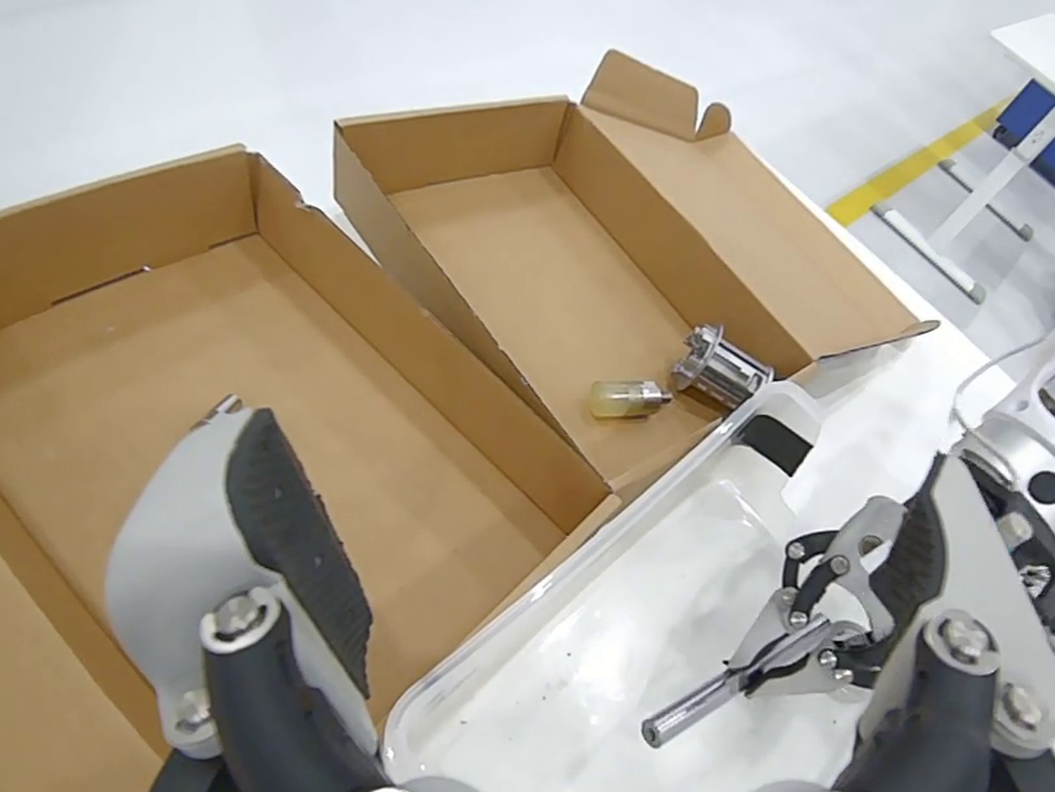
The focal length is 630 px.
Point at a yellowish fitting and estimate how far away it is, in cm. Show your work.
Position in the image: (608, 396)
Opposite edges: (589, 399), (671, 399)
Span in the image = 671 - 589 = 82 px
Actual span: about 5.9 cm
Depth = focal length * actual span / span in the image = 630 * 5.9 / 82 = 45.3 cm
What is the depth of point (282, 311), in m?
0.39
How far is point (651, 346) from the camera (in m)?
0.49
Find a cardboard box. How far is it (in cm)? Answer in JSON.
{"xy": [561, 233], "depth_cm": 53.0}
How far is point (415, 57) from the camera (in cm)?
172.0
